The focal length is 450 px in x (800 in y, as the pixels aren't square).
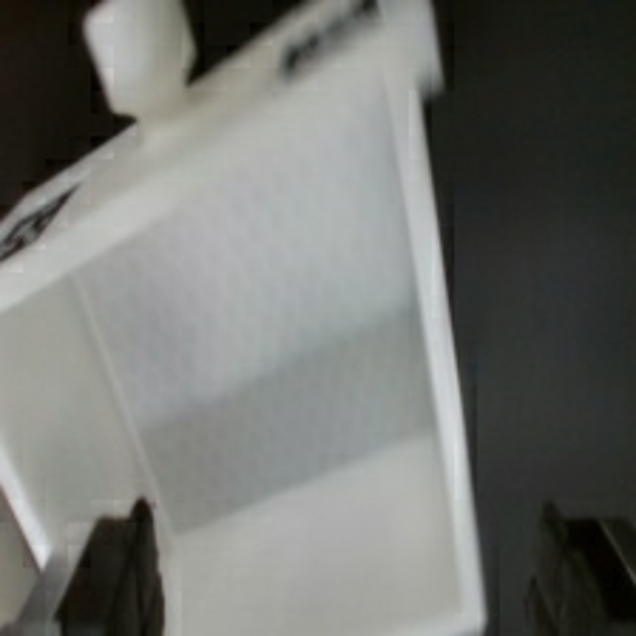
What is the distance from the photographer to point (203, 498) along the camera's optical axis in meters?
0.159

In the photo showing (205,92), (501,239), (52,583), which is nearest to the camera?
(52,583)

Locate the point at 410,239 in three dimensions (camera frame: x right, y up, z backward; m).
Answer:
(0.026, 0.012, -0.131)

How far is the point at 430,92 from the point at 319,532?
0.274ft

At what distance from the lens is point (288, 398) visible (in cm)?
14.7

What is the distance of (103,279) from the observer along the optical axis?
136mm

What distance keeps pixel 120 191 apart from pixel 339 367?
0.075 meters

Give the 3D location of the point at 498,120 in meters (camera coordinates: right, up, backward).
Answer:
(0.048, 0.029, -0.122)

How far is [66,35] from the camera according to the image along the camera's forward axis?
0.117m

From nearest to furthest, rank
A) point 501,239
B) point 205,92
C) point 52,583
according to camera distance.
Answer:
1. point 52,583
2. point 205,92
3. point 501,239

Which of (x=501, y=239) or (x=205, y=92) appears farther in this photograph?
(x=501, y=239)

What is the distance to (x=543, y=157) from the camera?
4.90 inches

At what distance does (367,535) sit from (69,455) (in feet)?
0.288

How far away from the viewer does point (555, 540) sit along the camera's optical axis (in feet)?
0.258

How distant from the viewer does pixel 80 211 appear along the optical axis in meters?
0.090

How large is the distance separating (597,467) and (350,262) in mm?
94

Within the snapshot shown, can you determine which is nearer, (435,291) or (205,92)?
(435,291)

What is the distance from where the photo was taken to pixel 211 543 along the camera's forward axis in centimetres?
16.0

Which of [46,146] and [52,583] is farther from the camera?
[46,146]

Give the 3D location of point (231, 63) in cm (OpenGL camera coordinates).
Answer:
(-2.4, 3.7, -11.7)

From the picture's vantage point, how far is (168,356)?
14.3cm

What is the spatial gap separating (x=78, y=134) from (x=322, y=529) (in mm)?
98

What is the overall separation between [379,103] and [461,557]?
0.068 m
